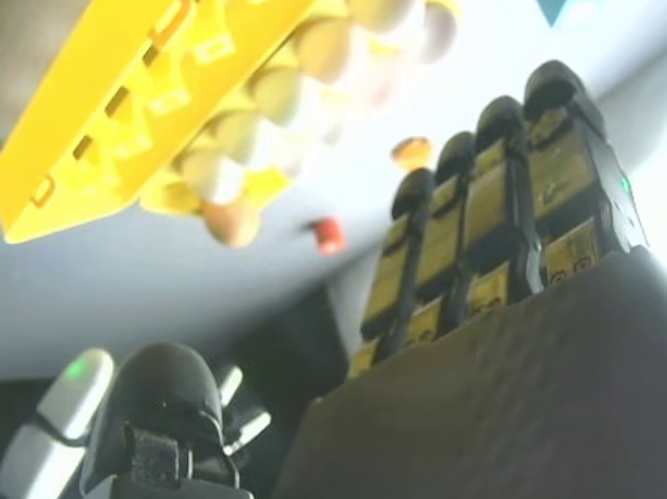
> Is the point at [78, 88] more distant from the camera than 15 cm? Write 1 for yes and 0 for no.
1
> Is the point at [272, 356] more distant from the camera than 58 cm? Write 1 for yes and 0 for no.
1
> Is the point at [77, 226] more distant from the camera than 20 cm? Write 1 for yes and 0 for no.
1
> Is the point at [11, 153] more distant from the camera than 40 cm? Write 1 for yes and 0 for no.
0
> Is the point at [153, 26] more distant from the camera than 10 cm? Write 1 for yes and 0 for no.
1
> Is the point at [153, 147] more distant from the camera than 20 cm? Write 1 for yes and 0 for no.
1
